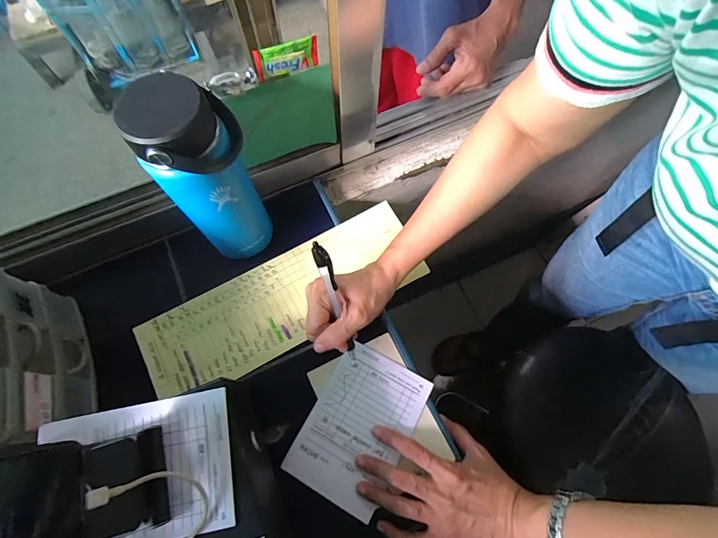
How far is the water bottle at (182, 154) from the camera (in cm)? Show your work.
Edge pixels: (129, 83), (271, 240)
Real size ~ 20.2 cm
Apparent size = sqrt((271 - 129)**2 + (240 - 83)**2) = 212 px
Focal length ~ 380 px
Distance = focal length * real size / apparent size = 380 * 20.2 / 212 = 36.2 cm
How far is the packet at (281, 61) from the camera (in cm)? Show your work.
Edge pixels: (254, 67), (318, 50)
Real size ~ 5.9 cm
Apparent size = sqrt((318 - 254)**2 + (67 - 50)**2) = 66 px
Distance = focal length * real size / apparent size = 380 * 5.9 / 66 = 34.0 cm
